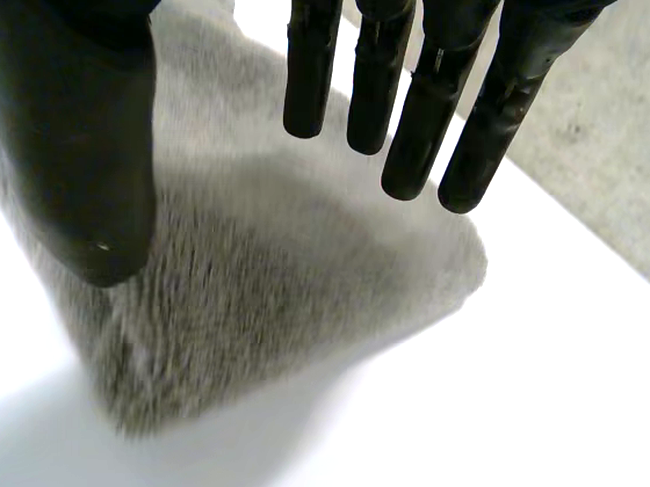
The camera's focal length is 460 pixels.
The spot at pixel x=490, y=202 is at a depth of nineteen inches.
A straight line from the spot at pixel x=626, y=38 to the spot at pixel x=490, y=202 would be ten inches long.
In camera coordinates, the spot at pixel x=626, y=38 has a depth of twenty inches.
